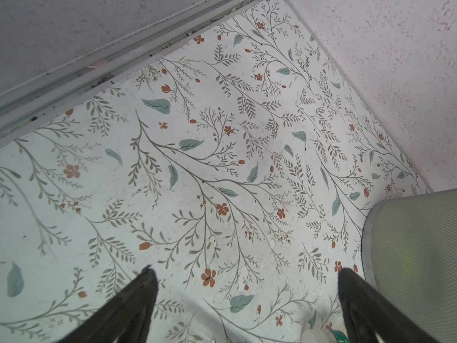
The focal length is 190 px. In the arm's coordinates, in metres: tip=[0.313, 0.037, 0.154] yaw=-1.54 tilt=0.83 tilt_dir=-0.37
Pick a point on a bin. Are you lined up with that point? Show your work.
Bin: pixel (452, 252)
Going straight down, the gripper lands at: (197, 251)
Offset right in the picture ≈ 0.288 m
Offset up in the picture ≈ -0.004 m
Picture right, in the arm's axes = (cos(yaw), sin(yaw)) = (cos(-1.54), sin(-1.54)) = (0.031, -1.000)
Picture up, in the arm's axes = (-sin(yaw), cos(yaw)) = (1.000, 0.031)
Move = offset right · picture right + offset up · picture up = 0.288 · (0.031, -1.000) + (-0.004) · (1.000, 0.031) = (0.005, -0.288) m
Goal = tip + move = (0.313, 0.037) + (0.005, -0.288) = (0.318, -0.251) m
Length of the move = √(0.005² + (-0.288)²) = 0.288 m
Lined up (within 0.02 m)? 0.288 ≥ 0.02, so no
